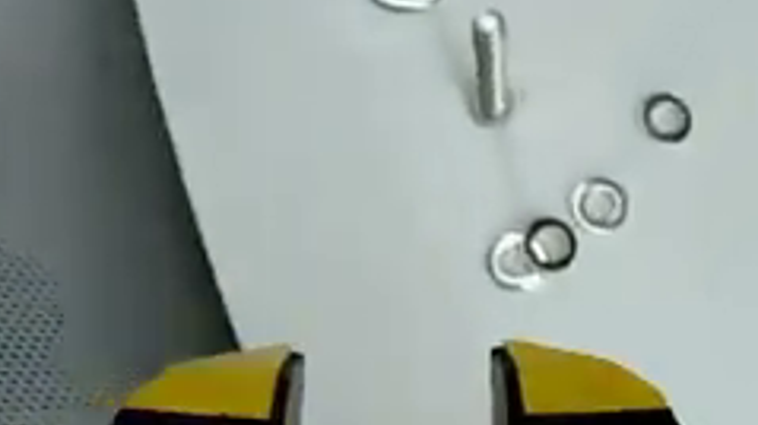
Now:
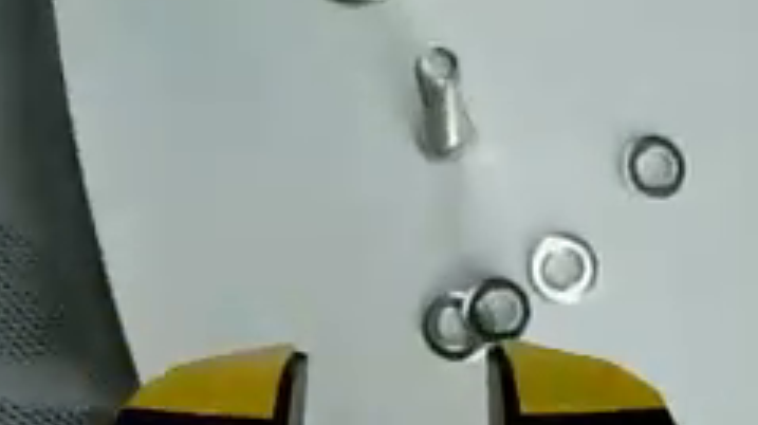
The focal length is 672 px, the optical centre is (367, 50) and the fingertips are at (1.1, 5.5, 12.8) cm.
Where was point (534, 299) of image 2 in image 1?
[578, 233]
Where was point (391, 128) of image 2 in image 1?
[445, 101]
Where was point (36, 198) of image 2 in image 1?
[123, 191]
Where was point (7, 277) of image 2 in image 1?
[97, 260]
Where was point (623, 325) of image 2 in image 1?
[655, 251]
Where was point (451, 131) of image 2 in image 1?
[498, 98]
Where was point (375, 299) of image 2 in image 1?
[441, 245]
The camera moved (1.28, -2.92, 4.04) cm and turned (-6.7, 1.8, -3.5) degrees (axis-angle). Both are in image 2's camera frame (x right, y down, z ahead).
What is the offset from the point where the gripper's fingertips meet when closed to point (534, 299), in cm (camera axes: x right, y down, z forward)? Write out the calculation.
Same point in image 1: (578, 233)
Lens distortion: large, but it has little effect on this depth
With the camera's turn undone = (578, 233) rotated by (6.7, -1.8, 3.5) degrees = (541, 161)
Parallax in y = 161 − 299 = -138 px
Pixels from centre = 161 − 50 = 111 px
Depth = (focal length × move down − pixels from centre × move ahead) ÷ parallax = (672 × (-2.92) − 111 × 4.04) ÷ (-138) = (-1962.24 − 448.44) ÷ (-138) = -2410.68 ÷ (-138) = 17.5 cm
Right of the camera ≈ 4.7 cm
Down from the camera ≈ 7.0 cm
Offset = (right, down, depth) − fingertips = (4.7, 7.0, 17.5) − (1.1, 5.5, 12.8) = (3.6, 1.5, 4.7) cm
If I closed now, would that point be between the fingertips? no
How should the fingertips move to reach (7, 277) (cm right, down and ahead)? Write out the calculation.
Same point in image 1: (97, 260)
Lens distortion: too large to triangulate
Depth by eye ≈ 20.1 cm
Right of the camera ≈ -12.6 cm
Down from the camera ≈ 7.9 cm
Offset = (right, down, depth) − fingertips = (-12.6, 7.9, 20.1) − (1.1, 5.5, 12.8) = (-13.7, 2.4, 7.3) cm
If I closed now, would that point be between the fingertips? no
